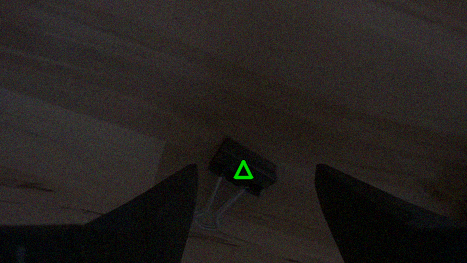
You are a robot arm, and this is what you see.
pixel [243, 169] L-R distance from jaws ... Left 8 millimetres.
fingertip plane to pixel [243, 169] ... 15 millimetres.
